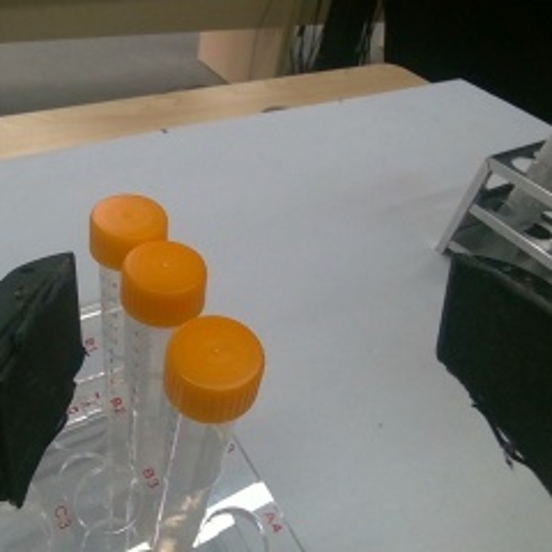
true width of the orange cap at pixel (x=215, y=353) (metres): 0.019
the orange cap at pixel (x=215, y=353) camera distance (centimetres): 10.3
